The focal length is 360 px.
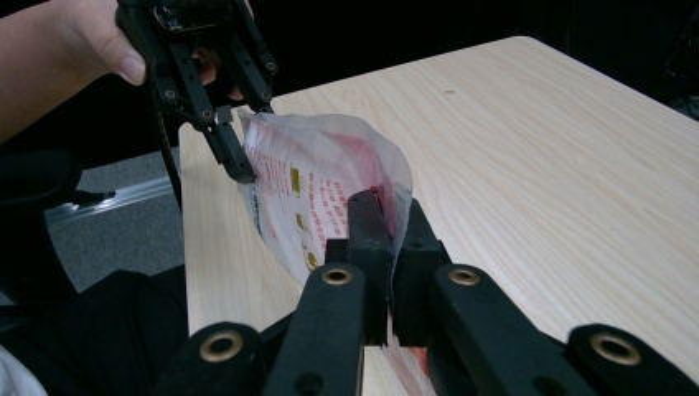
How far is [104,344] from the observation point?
0.359m

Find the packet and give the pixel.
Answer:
[320, 182]

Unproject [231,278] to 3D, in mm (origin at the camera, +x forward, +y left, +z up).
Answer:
(325, 106, -72)

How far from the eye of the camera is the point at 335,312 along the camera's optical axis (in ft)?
0.204

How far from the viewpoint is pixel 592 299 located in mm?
283

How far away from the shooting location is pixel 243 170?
220 millimetres

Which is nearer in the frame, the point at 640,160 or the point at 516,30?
the point at 640,160

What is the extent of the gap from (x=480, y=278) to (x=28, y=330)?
47.2 centimetres

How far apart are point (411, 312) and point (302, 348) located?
35mm

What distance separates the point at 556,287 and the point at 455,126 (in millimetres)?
231

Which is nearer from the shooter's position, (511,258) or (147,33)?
(147,33)

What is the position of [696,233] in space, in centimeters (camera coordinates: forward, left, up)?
(31.7, -31.0, -3.1)

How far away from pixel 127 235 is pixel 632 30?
1856 millimetres

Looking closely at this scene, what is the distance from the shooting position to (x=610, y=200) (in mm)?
349

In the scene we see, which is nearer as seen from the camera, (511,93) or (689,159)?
(689,159)

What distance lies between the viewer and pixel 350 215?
9.6cm

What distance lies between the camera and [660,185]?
1.173 feet

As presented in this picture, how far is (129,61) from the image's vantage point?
20.5 cm
